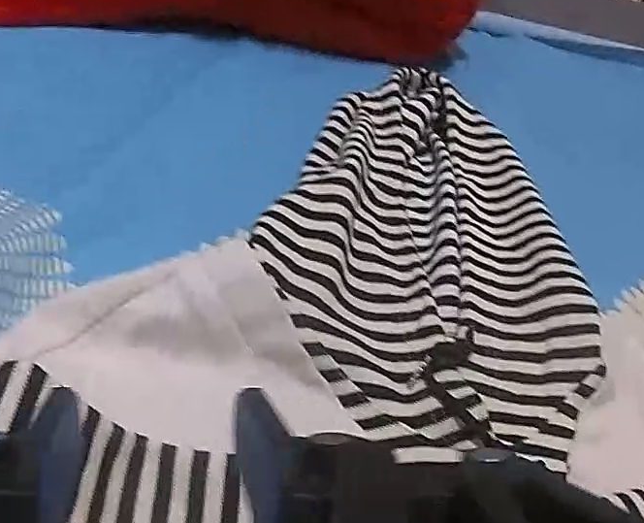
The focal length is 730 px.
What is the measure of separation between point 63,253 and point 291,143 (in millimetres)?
228

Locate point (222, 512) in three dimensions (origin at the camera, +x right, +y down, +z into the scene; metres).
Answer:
(-0.042, 0.114, 0.312)

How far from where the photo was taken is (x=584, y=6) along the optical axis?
1.061 metres

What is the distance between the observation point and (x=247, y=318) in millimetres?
381

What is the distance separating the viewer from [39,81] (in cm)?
58.1

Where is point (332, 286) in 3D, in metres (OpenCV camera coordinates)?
(0.006, 0.014, 0.418)

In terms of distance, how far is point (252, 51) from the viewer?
0.700m

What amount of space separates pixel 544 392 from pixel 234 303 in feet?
0.634

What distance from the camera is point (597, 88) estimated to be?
82.6 cm

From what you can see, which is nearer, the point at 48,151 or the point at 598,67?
the point at 48,151

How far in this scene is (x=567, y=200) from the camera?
612 mm

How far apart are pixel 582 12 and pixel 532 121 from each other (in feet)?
1.485

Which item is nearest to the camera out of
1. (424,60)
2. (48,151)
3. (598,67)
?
(48,151)

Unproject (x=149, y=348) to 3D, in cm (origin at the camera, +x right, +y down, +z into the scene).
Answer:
(-9.0, 4.7, 37.1)

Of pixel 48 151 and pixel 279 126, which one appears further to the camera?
pixel 279 126

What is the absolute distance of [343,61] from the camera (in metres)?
0.726

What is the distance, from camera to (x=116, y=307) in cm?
37.7

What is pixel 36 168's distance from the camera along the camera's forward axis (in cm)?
48.9

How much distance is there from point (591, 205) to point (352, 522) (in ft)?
1.928

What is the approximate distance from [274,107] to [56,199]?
0.232 meters

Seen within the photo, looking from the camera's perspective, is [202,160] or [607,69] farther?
[607,69]

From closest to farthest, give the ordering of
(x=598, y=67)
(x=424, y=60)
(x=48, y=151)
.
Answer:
(x=48, y=151) < (x=424, y=60) < (x=598, y=67)

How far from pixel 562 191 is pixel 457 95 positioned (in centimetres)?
12.7
